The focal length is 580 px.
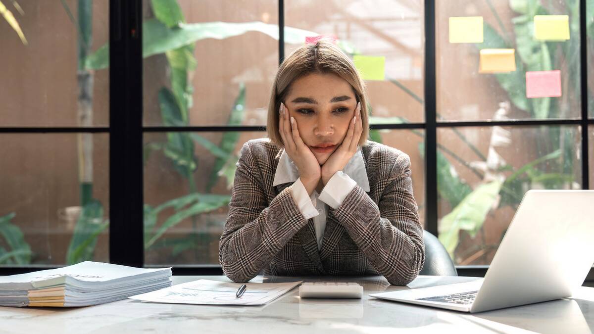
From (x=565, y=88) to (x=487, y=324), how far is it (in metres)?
2.21

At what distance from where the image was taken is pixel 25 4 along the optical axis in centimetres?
291

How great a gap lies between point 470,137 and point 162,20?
1.62 meters

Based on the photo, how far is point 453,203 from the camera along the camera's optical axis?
2.81 m

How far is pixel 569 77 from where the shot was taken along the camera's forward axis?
278 cm

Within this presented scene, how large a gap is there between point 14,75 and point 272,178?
183 cm

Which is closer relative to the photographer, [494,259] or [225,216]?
[494,259]

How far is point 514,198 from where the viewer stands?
2811 millimetres

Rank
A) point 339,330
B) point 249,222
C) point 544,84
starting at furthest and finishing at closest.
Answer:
point 544,84 > point 249,222 > point 339,330

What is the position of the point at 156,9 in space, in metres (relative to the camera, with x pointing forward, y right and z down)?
(2.87, -0.70, -0.78)

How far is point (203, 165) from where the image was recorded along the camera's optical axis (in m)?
2.88

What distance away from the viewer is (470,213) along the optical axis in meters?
2.82

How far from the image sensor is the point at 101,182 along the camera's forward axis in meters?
2.87

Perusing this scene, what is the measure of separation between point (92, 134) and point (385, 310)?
7.28 feet

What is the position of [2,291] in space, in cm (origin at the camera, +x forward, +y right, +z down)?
(113, -58, 24)

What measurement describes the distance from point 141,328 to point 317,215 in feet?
2.53

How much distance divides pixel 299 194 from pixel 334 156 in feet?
0.68

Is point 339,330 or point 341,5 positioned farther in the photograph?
point 341,5

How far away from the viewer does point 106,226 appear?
113 inches

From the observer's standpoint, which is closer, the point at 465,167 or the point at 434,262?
the point at 434,262

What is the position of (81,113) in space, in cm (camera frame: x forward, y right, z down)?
(287, -107, -27)

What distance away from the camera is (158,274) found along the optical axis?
1299mm

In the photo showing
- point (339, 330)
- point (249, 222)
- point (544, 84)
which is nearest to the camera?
point (339, 330)
